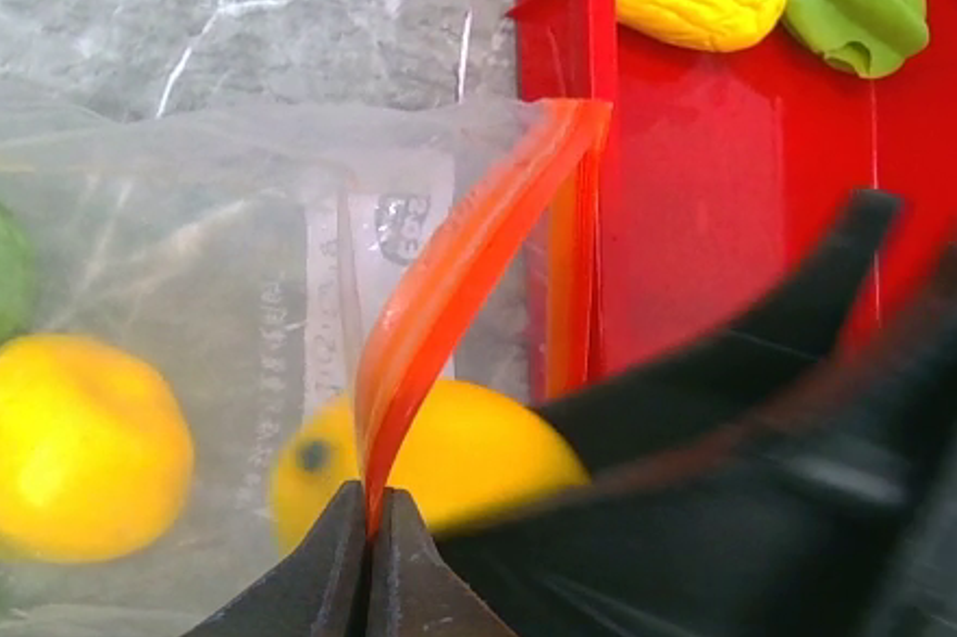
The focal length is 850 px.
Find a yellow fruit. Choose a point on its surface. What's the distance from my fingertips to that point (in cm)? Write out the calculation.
Where the fingertips would meet: at (380, 505), depth: about 14.9 cm
Yellow fruit: at (72, 435), depth: about 23.5 cm
Forward = object depth - fingertip depth = 23.5 - 14.9 = 8.6 cm
Right of the fingertips: about -8.9 cm
Down from the fingertips: about -0.9 cm
Total distance = sqrt(forward^2 + right^2 + down^2) = sqrt(8.6^2 + (-8.9)^2 + (-0.9)^2) = 12.4 cm
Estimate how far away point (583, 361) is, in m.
0.334
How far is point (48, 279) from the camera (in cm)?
30.7
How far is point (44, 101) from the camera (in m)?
0.305
